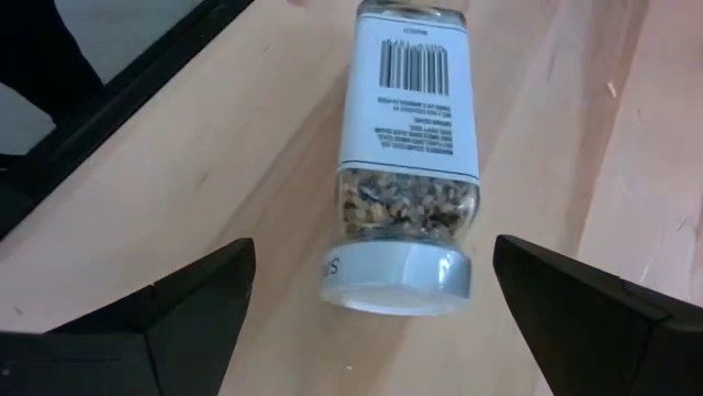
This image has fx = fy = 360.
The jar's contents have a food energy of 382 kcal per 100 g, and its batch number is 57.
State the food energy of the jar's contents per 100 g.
382 kcal per 100 g
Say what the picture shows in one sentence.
A robot or hand-held gripper with two black fingers is positioned around a labelled jar of coarse seasoning on a wooden surface.
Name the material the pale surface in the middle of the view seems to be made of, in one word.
Wood
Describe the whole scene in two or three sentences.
A small clear container with a pale label and a light-coloured cap lies on a light wooden surface, with coarse, mixed-coloured bits visible inside. Two black gripper fingers reach in from the lower left and lower right, on either side of the cap end. A dark edge and a grey area are visible in the upper left corner.
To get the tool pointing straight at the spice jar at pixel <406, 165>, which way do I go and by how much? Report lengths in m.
Needs 0.005 meters right and 0.029 meters up to point at the spice jar at pixel <406, 165>.
